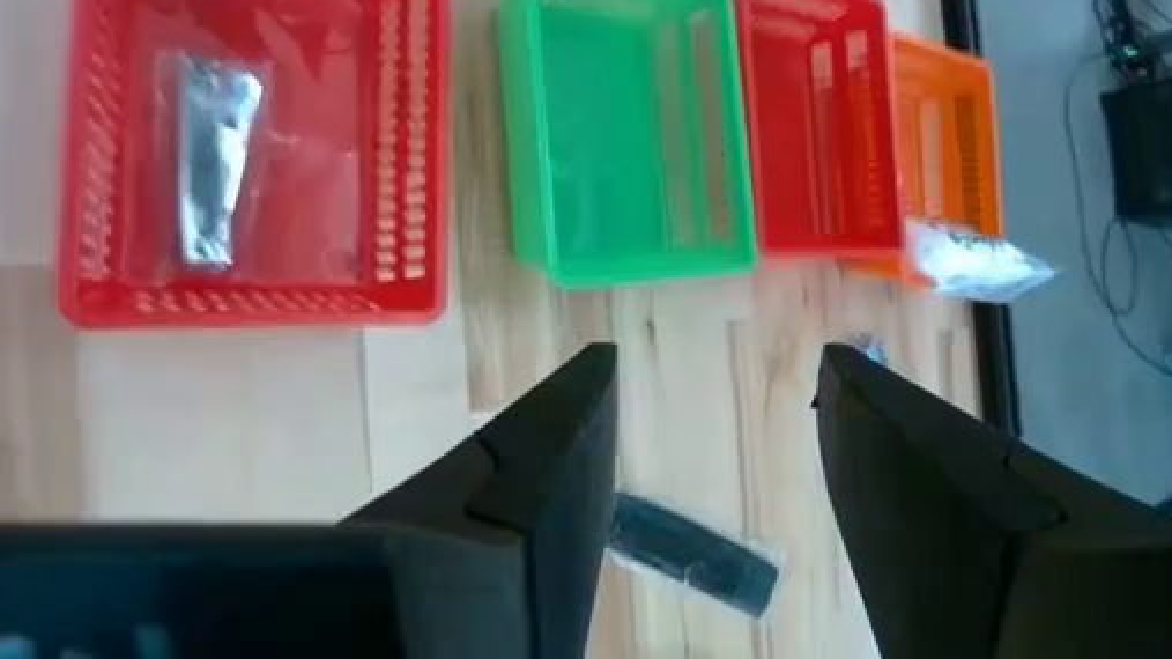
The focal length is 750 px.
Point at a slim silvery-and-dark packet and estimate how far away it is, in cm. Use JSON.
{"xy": [218, 84], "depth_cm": 27.7}
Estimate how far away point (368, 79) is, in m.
0.32
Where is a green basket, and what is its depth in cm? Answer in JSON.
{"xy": [625, 105], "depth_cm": 39.1}
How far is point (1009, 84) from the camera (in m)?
2.35
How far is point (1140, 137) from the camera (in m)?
2.71
